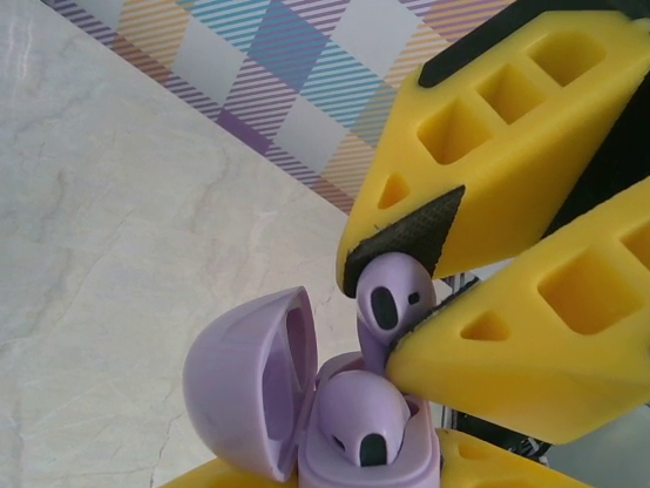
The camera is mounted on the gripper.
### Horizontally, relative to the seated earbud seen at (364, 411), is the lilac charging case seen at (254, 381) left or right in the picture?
left

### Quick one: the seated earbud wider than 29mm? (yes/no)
No

